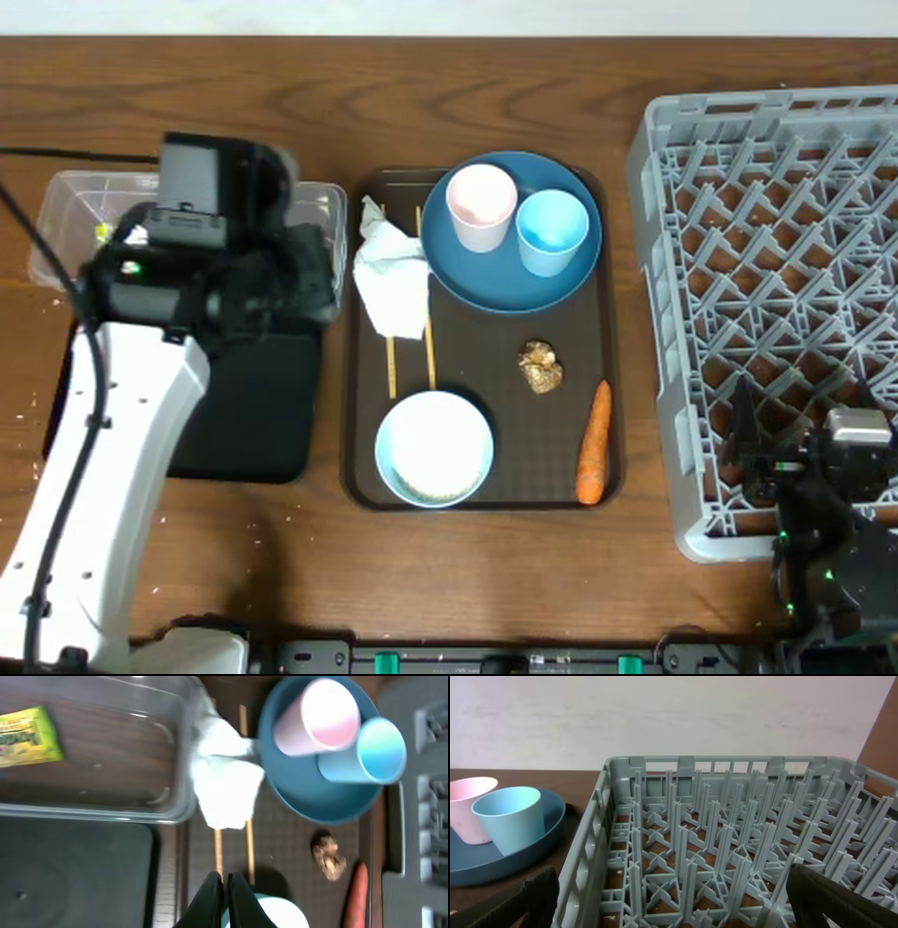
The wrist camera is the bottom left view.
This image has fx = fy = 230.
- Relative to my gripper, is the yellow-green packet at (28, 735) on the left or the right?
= left
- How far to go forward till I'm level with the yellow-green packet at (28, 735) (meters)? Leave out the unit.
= 0.162
